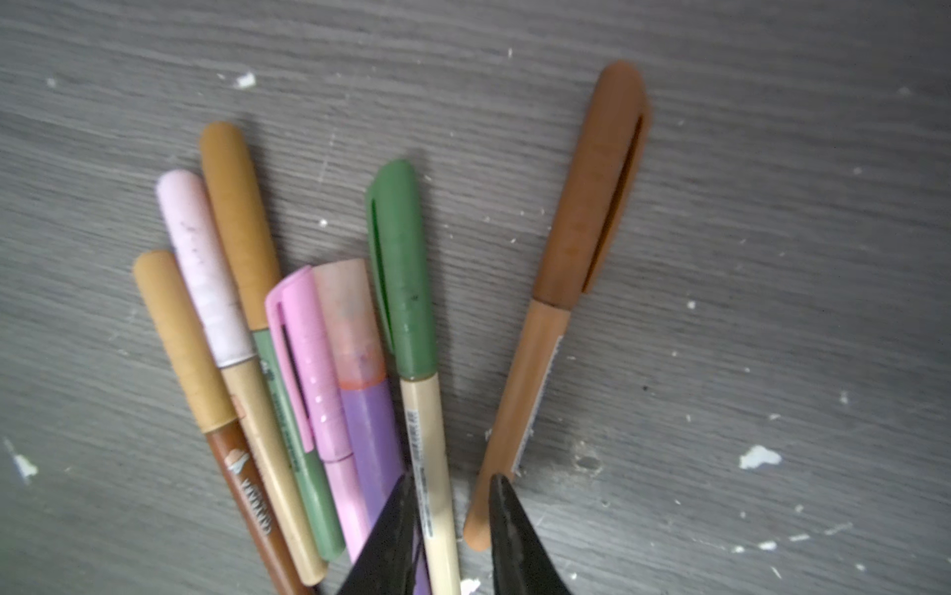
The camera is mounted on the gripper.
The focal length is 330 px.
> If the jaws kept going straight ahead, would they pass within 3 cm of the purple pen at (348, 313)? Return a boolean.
False
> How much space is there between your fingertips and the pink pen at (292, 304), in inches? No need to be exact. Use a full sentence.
The straight-line distance between the gripper tips and the pink pen at (292, 304) is 3 in.
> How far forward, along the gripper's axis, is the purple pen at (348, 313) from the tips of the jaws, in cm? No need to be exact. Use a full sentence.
Only counting the approach direction, the purple pen at (348, 313) is forward of the fingertip plane by 2 cm.
